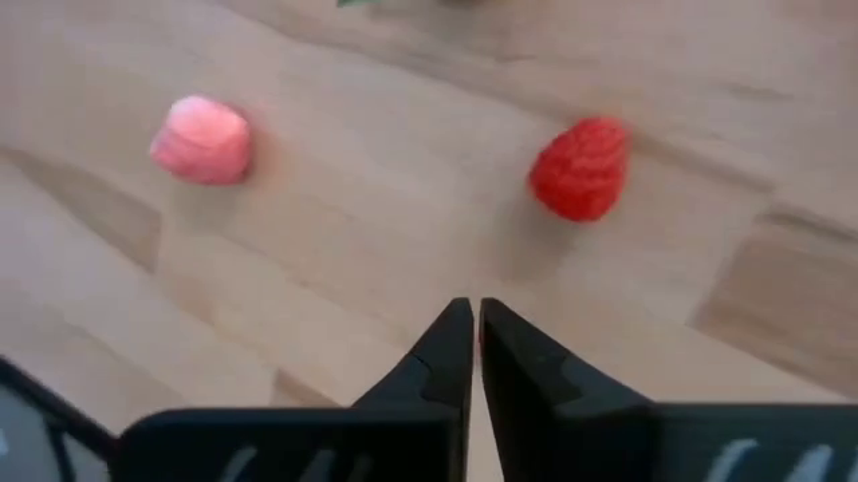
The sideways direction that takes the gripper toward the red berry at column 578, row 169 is right.
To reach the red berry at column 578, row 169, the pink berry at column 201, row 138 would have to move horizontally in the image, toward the right.
